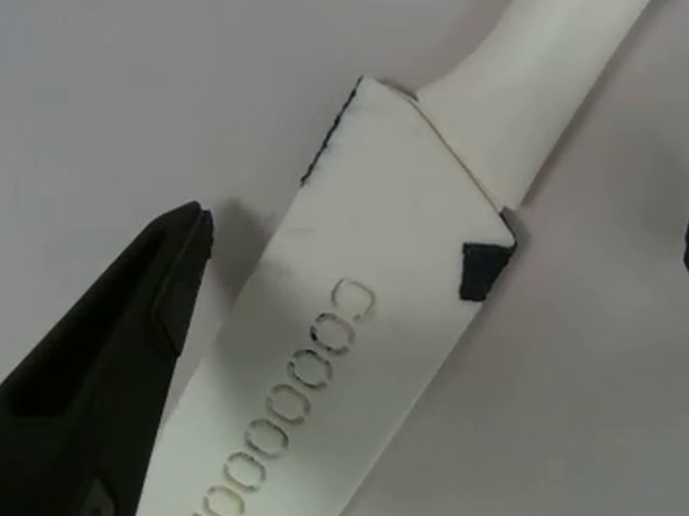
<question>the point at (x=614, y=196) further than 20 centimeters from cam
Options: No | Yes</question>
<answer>No</answer>
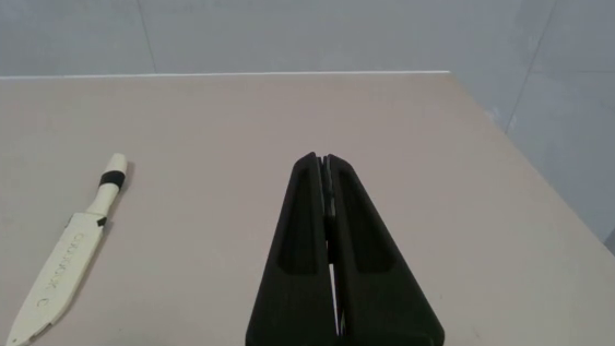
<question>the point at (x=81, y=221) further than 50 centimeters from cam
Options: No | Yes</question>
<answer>No</answer>
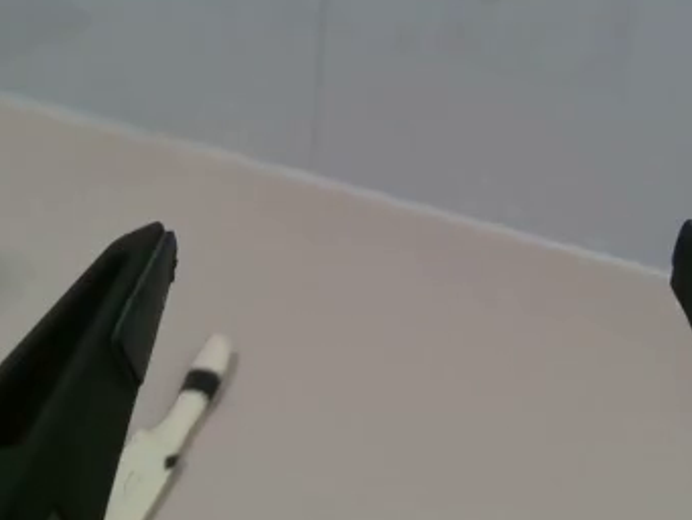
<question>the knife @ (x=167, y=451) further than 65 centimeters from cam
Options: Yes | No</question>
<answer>No</answer>
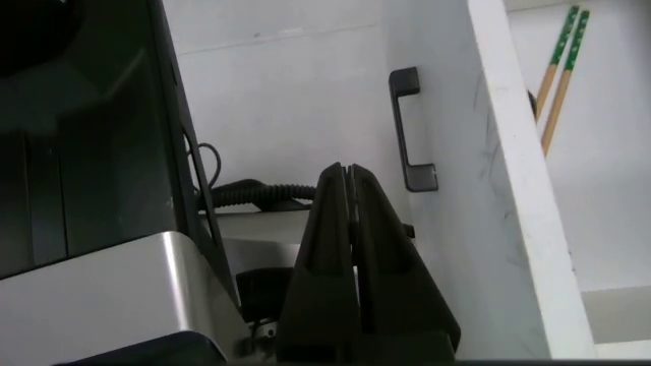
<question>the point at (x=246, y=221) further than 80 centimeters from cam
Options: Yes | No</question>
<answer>No</answer>
